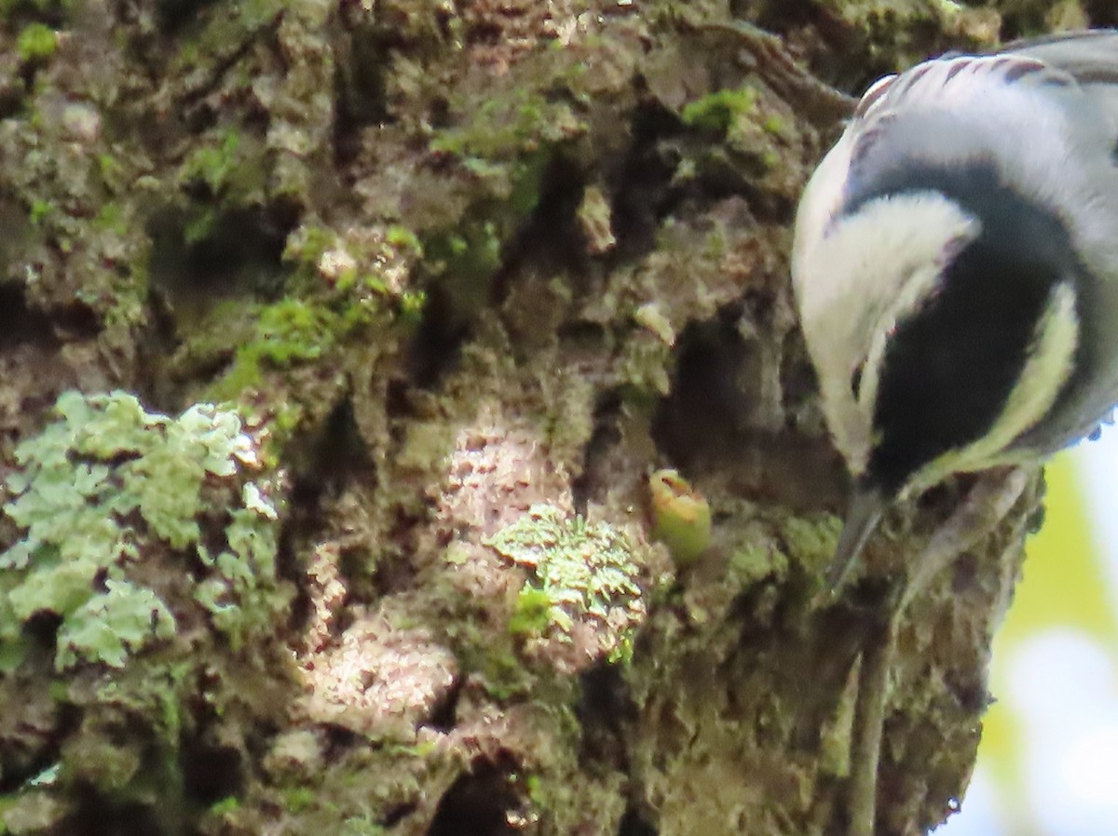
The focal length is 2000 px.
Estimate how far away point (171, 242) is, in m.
0.194
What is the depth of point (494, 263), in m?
0.202
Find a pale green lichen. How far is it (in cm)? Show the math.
Location: (575, 577)
Endpoints: (515, 521), (633, 630)
Size in the image = √((633 - 515)² + (630 - 521)²) = 161 px
True size ≈ 1.5 cm
Depth = focal length × true size / size in the image = 2000 × 1.5 / 161 = 18.6 cm
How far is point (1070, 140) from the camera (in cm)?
23.6
